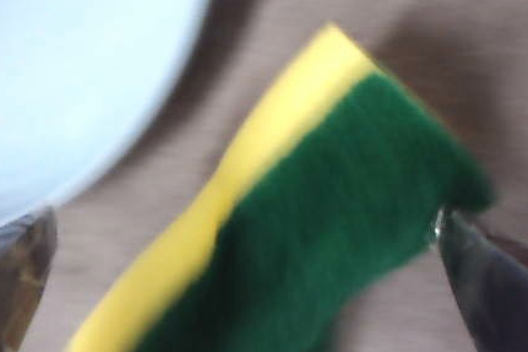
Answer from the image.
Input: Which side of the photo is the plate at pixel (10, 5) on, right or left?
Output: left
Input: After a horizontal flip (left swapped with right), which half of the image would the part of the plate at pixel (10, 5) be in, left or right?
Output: right
